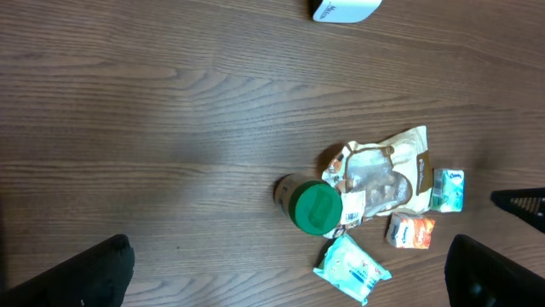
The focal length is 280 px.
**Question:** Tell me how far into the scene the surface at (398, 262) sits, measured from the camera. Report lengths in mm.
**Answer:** 491 millimeters

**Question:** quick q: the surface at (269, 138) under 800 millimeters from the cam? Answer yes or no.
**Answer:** yes

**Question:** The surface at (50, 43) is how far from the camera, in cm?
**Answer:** 31 centimeters

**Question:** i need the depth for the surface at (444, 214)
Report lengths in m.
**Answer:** 0.51 meters

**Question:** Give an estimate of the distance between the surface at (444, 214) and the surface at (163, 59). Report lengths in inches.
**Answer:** 21 inches

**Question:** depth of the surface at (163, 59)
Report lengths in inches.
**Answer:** 14 inches

